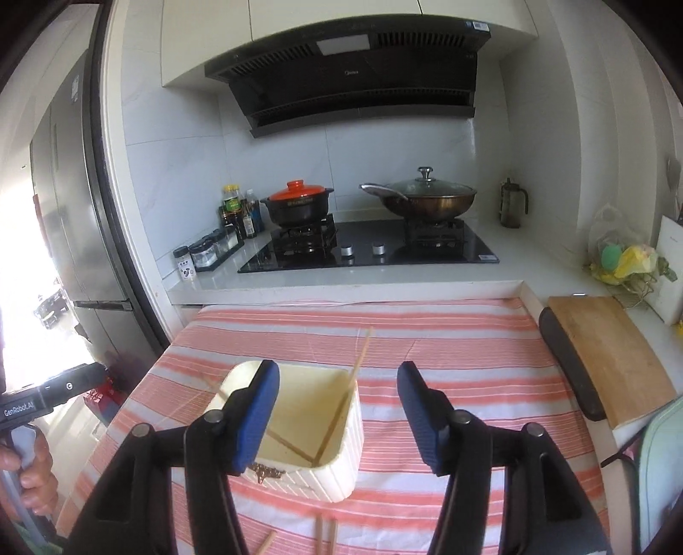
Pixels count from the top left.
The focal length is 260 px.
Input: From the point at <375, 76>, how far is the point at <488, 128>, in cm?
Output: 50.8cm
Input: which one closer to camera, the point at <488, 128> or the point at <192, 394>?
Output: the point at <192, 394>
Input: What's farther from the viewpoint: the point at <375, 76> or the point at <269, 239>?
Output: the point at <269, 239>
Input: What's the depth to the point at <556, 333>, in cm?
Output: 35.6cm
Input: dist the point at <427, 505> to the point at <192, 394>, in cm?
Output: 43.9cm
